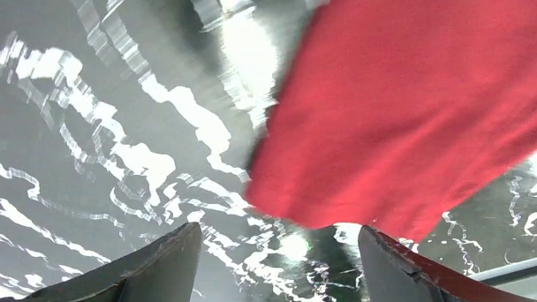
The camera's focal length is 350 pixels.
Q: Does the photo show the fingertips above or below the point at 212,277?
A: Above
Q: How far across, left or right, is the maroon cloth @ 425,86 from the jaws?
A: Right 0.081 m
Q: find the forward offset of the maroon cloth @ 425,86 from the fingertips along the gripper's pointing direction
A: 0.088 m
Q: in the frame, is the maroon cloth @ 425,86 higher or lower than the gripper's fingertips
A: Higher
